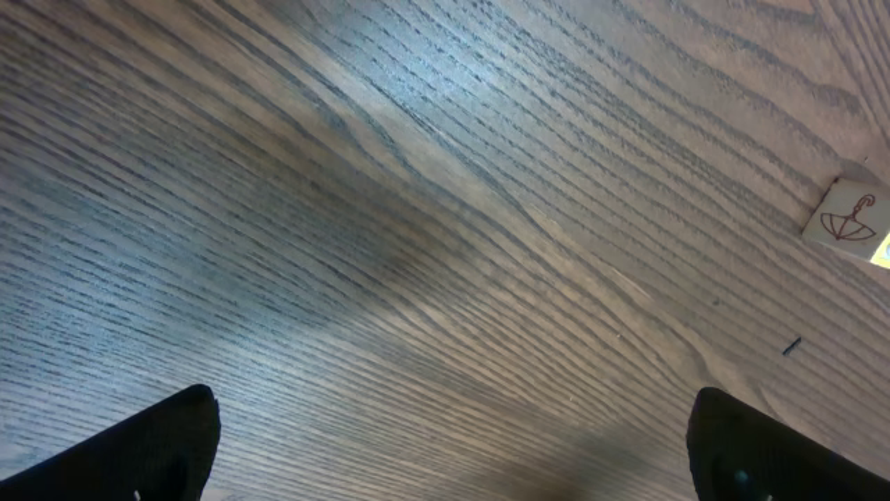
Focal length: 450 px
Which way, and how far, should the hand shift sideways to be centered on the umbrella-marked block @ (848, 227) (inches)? Right by 7.1 in
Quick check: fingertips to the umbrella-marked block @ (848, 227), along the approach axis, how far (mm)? Roughly 114 mm
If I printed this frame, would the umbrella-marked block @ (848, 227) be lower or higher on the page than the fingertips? Higher
